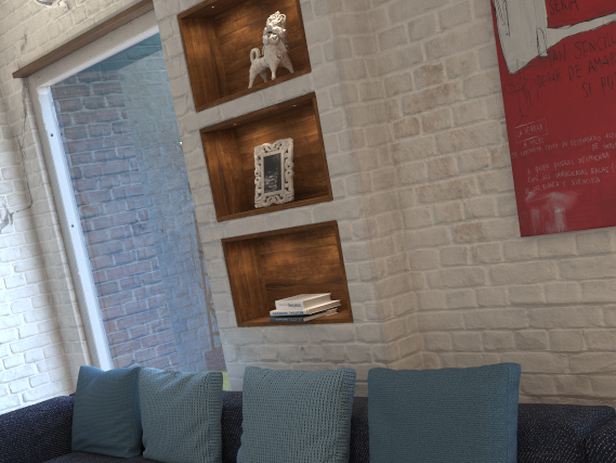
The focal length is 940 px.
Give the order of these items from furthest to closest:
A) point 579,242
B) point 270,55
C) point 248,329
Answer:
point 248,329
point 270,55
point 579,242

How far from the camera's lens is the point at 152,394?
3819mm

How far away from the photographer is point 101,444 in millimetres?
4050

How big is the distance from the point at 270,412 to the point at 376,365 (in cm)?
44

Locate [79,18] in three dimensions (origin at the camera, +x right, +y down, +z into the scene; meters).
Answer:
(-1.10, -1.00, 4.74)

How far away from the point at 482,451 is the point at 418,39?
141cm

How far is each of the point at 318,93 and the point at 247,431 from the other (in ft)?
3.90

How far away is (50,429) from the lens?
4.29m

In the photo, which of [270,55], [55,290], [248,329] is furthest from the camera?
[55,290]

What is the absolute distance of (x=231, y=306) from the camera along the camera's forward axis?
13.0 feet

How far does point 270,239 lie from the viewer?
398cm

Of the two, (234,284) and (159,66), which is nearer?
(234,284)

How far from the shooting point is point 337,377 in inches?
121

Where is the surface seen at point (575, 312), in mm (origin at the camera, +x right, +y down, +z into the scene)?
(822, 255, 2996)

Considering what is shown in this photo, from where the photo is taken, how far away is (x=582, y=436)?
2533mm

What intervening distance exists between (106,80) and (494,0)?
2.38 m

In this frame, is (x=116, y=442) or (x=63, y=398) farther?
(x=63, y=398)

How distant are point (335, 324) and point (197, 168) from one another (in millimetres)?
930

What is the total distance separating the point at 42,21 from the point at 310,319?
239cm

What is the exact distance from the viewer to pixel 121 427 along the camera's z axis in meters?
3.99

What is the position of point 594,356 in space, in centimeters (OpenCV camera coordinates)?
(88, 39, 297)

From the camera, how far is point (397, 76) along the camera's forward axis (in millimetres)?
3374
